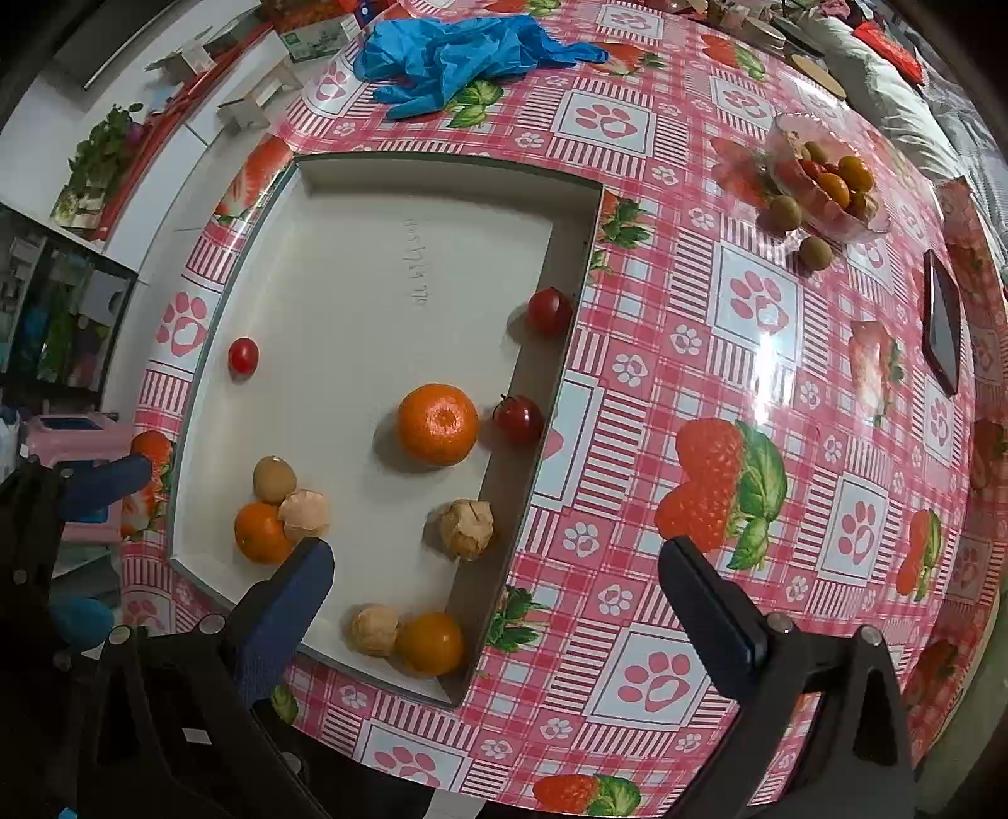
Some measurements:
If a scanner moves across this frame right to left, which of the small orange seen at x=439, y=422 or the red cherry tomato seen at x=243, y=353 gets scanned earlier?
The small orange.
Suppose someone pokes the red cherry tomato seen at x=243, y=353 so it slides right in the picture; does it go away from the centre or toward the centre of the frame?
Toward the centre.
